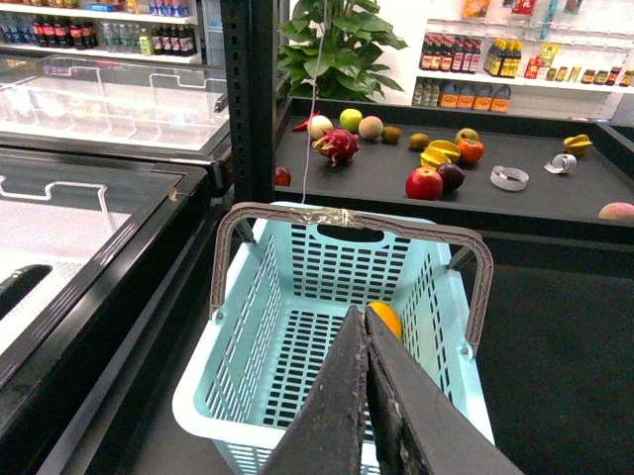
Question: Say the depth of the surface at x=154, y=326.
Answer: about 59.8 centimeters

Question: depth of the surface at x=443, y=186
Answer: about 112.2 centimeters

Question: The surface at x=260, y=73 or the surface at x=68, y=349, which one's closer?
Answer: the surface at x=68, y=349

